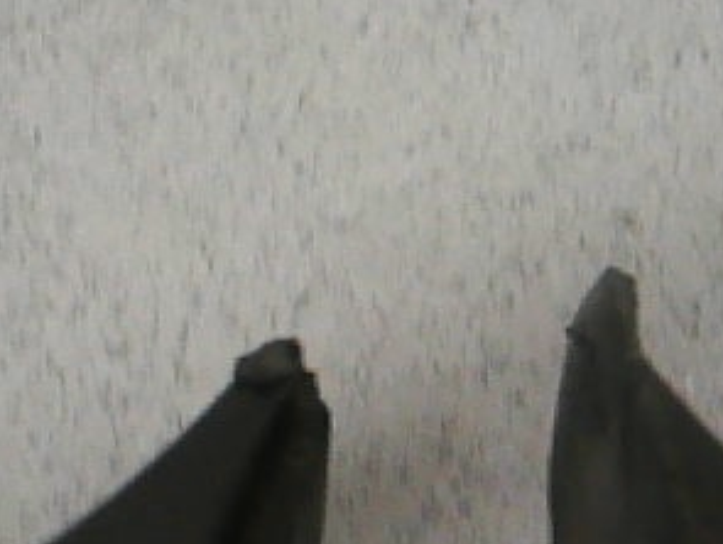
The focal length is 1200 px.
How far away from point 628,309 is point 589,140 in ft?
0.206

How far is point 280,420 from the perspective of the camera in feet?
0.348

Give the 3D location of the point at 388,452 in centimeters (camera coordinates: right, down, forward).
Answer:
(0.7, 4.5, 30.6)

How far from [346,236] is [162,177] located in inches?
2.09

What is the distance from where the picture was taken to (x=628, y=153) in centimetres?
32.5

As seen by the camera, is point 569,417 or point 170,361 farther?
point 170,361

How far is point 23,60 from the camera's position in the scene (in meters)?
0.345

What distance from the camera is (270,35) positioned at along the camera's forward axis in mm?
342

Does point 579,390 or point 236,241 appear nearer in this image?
point 579,390

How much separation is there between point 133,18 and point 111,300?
0.274 feet

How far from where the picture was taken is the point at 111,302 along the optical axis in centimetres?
32.2

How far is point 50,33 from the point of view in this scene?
1.139ft

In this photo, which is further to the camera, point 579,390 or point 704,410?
point 704,410

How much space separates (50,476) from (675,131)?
0.185 m

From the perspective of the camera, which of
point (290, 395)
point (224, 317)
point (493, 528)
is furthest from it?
point (224, 317)

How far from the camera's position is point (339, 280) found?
0.320 meters

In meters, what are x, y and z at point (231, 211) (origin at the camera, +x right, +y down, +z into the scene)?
(-0.035, -0.016, 0.327)

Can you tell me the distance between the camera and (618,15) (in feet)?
1.107

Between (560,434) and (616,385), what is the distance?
2.2 centimetres

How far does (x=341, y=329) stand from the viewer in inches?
12.43

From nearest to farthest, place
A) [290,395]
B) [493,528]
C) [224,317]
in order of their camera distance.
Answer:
[290,395] < [493,528] < [224,317]

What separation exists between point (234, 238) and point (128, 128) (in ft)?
0.146

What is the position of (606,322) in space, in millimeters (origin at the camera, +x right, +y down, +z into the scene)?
(25, 5, 123)
